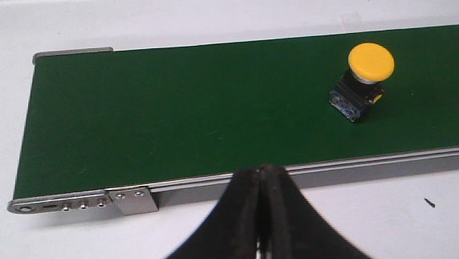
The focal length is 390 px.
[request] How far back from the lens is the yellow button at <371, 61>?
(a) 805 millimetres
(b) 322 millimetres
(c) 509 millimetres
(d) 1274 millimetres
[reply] (b)
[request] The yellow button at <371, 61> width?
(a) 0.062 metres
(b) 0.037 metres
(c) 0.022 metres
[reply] (b)
